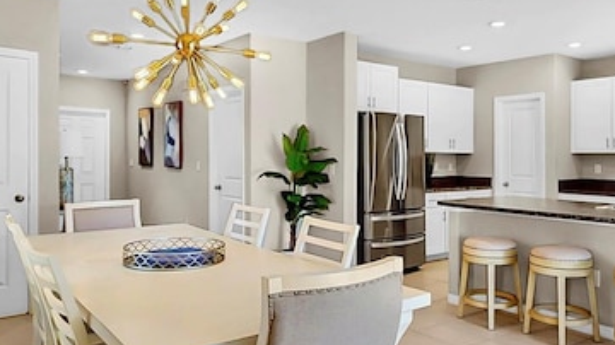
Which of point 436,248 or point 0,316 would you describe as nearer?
point 0,316

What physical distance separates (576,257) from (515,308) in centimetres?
79

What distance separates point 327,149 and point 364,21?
133cm

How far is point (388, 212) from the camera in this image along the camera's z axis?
5441 mm

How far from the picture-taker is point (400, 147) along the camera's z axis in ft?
18.2

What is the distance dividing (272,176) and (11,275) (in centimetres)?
229

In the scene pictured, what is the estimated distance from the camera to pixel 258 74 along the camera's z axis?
17.6 ft

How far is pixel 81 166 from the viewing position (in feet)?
28.5

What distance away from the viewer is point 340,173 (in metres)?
5.29

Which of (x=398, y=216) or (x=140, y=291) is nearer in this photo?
(x=140, y=291)

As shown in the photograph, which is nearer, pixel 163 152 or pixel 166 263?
pixel 166 263

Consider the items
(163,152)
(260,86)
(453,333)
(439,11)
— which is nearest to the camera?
(453,333)

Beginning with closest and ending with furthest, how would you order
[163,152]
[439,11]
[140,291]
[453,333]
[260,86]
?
[140,291], [453,333], [439,11], [260,86], [163,152]

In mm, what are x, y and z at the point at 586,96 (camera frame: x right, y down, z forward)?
(3128, -849, 5861)

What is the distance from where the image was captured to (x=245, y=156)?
17.7ft

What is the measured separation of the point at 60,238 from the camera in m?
3.26

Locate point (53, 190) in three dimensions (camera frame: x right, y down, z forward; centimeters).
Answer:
(-191, 13, 436)

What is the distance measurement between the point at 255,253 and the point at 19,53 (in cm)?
262

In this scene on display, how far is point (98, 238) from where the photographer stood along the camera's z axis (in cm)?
328

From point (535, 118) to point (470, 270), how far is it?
8.77ft

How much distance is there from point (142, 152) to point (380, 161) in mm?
4099

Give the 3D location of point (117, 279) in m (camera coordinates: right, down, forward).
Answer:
(-0.76, 0.43, 2.31)

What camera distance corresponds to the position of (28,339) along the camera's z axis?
12.3 ft
